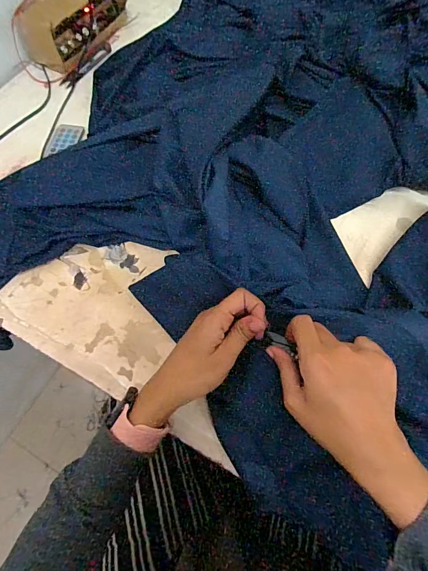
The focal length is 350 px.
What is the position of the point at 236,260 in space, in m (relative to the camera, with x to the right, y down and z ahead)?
(0.026, -0.029, 0.400)

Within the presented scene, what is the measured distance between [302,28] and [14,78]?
1.531 ft

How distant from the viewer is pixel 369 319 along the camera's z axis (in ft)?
1.199

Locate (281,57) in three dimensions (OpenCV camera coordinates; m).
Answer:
(0.097, -0.326, 0.485)

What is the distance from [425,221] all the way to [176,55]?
446mm

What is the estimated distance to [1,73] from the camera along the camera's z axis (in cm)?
57.2

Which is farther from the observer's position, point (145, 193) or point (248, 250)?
point (145, 193)

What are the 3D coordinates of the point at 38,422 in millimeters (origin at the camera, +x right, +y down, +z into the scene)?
(-558, 436, 1163)

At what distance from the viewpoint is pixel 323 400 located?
0.940ft

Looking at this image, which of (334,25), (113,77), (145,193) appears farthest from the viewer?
(113,77)

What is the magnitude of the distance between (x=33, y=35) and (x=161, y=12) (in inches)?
9.07

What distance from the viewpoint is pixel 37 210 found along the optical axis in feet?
1.462

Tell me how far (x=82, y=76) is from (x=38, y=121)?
104 millimetres

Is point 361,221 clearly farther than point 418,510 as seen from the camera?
Yes

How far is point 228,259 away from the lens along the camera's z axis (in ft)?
1.318

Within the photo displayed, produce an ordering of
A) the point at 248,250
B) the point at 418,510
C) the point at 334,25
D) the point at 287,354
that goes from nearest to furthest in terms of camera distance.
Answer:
the point at 418,510
the point at 287,354
the point at 248,250
the point at 334,25

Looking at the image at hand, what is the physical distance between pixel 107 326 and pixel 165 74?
0.384m

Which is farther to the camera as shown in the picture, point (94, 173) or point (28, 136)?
point (28, 136)

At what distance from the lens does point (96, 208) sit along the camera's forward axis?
447 mm

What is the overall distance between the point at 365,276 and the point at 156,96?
1.256ft

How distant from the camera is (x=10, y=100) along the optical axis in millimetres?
558

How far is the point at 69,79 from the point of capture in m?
0.566

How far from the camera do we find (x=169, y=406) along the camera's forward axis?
0.327m
